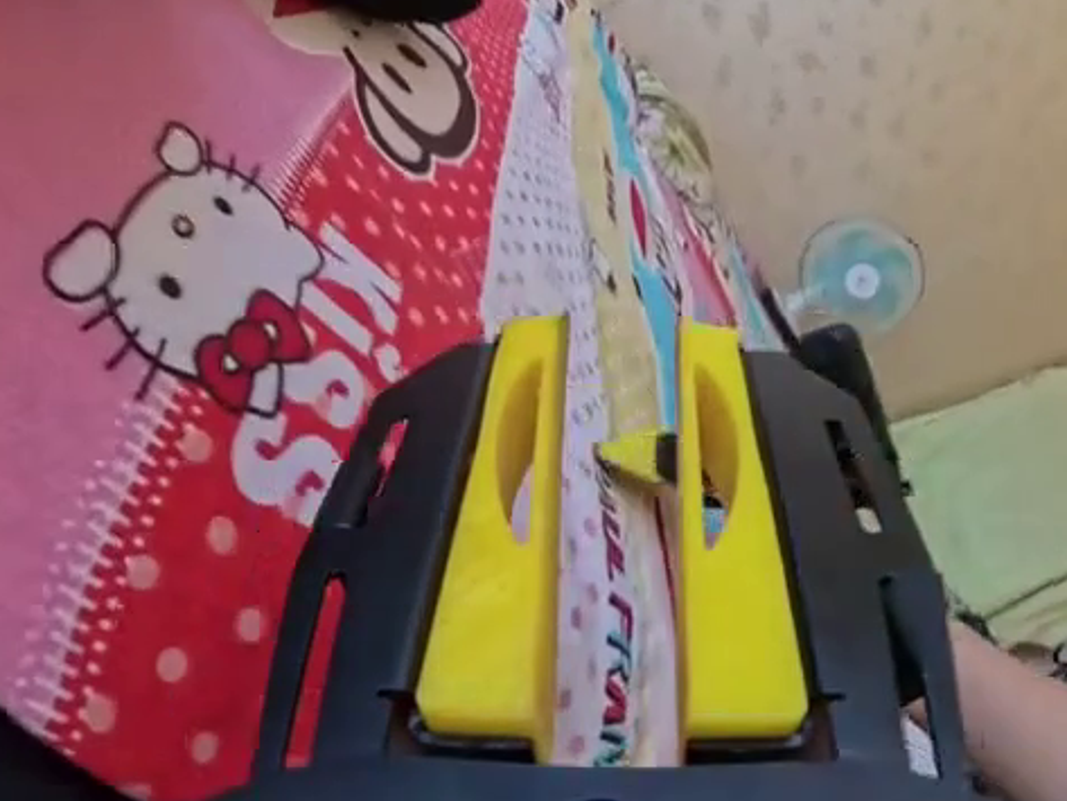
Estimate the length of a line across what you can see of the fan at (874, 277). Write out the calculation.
Physical span: about 33.7 cm
Edge pixels: (799, 268), (924, 284)
Span in pixels = sqrt((924 - 799)^2 + (284 - 268)^2) = 126 px
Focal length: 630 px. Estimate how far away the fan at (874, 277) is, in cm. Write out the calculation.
Distance = focal length * physical span / span in pixels = 630 * 33.7 / 126 = 168.5 cm
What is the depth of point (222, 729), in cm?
10.7
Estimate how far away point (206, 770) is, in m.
0.100
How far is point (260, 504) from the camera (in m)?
0.134
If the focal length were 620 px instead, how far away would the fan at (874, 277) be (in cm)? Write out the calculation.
Distance = focal length * physical span / span in pixels = 620 * 33.7 / 126 = 165.8 cm
